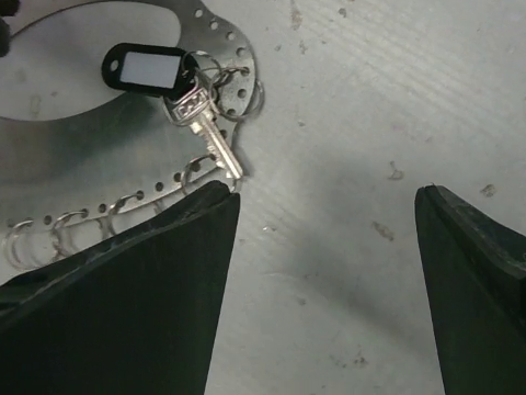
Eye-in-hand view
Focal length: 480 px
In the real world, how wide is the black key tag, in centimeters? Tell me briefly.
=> The real-world width of the black key tag is close to 2.2 cm.
